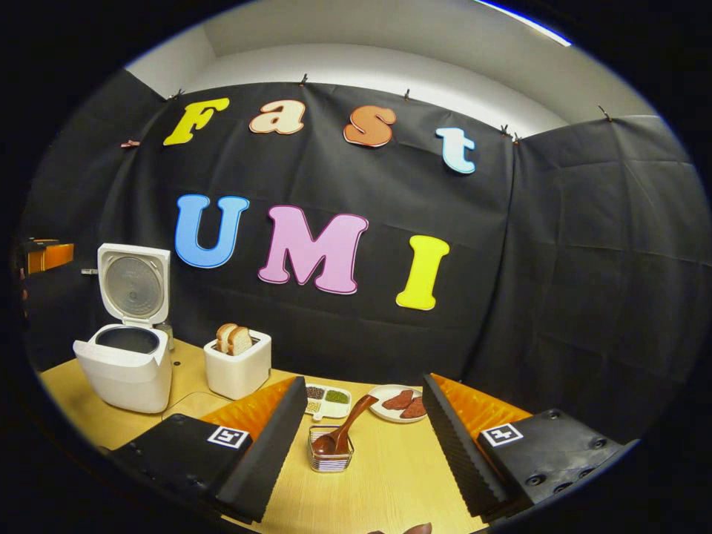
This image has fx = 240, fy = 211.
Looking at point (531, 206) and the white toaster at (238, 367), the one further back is point (531, 206).
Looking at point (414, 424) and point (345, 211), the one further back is point (345, 211).
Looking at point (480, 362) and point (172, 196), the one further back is point (480, 362).
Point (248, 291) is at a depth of 81 cm.
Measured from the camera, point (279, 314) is 82 cm away.
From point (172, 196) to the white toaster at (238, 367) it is 80 cm.
